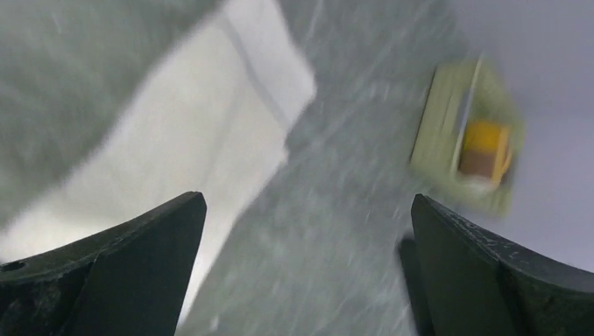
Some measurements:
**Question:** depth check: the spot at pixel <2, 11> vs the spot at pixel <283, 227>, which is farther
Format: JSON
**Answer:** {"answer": "spot at pixel <283, 227>"}

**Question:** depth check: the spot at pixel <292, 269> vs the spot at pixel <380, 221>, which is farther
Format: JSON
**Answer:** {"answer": "spot at pixel <380, 221>"}

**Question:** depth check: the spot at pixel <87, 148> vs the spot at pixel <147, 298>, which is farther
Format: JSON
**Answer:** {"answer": "spot at pixel <87, 148>"}

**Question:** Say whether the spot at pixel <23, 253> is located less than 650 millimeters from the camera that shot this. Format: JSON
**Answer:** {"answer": true}

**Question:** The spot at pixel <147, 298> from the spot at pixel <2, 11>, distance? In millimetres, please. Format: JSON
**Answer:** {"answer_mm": 262}

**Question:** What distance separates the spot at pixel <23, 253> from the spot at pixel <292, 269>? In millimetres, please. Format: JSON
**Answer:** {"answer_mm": 273}

